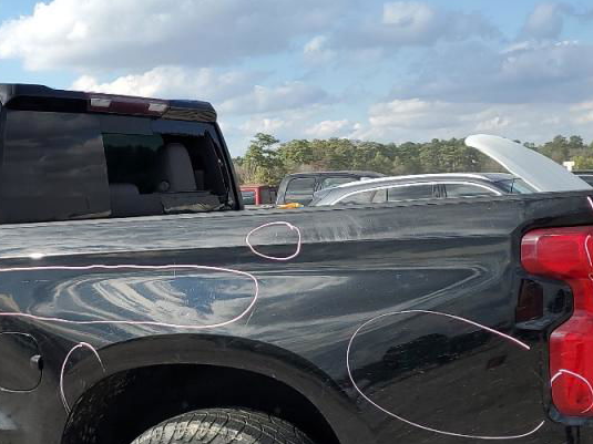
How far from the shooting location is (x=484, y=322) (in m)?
2.61

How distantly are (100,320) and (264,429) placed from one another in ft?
1.95

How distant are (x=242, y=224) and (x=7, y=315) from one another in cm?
86

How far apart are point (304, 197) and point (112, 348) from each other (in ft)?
57.4

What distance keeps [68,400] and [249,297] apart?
0.71 m

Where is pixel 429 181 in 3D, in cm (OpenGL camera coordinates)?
(144, 44, -1178)

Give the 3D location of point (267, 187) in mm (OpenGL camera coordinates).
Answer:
(-698, 803, -24607)

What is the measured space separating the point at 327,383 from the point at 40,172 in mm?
1470

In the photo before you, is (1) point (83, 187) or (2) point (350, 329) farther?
(1) point (83, 187)

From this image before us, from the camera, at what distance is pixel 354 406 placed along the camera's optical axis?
273 cm

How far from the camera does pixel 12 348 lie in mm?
3179

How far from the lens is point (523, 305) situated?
2.60 metres

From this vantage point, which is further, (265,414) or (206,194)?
(206,194)

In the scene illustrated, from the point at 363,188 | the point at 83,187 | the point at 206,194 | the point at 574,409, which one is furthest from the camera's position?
the point at 363,188

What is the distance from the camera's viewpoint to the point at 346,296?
275 centimetres

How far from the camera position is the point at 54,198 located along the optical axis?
3.67 metres

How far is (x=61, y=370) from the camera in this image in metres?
3.09

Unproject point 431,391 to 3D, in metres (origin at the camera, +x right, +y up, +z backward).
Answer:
(0.34, -0.43, -2.66)

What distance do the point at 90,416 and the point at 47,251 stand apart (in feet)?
1.77

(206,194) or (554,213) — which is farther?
(206,194)

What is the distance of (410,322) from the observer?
2680mm

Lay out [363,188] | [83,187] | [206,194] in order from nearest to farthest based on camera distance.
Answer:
[83,187] < [206,194] < [363,188]

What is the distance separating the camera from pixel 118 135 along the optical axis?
4.14m
